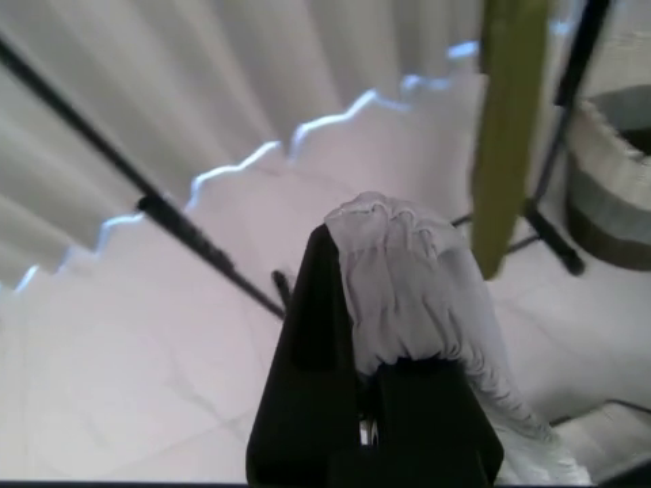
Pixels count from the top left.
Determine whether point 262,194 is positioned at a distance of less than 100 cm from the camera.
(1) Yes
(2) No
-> (2) No
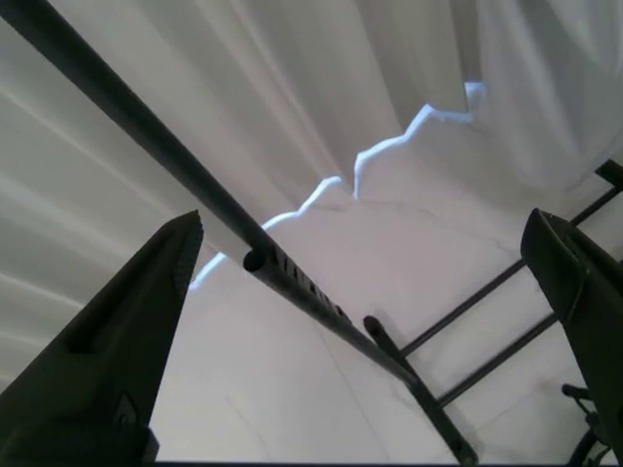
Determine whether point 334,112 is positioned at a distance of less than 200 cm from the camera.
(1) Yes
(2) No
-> (1) Yes
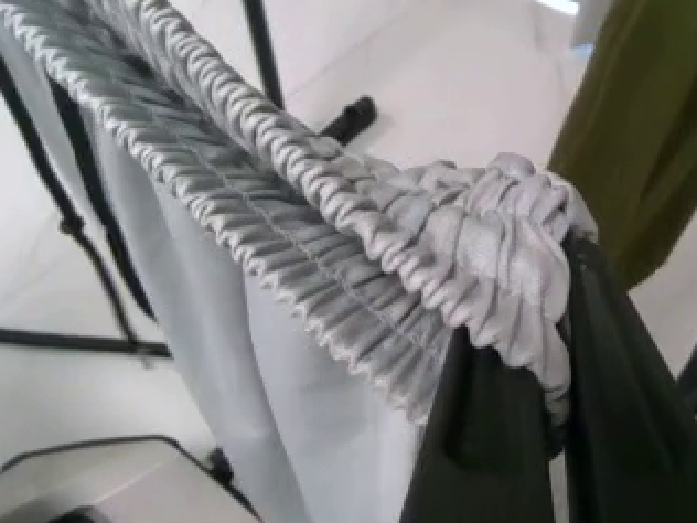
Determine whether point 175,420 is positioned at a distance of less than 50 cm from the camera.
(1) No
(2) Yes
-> (1) No
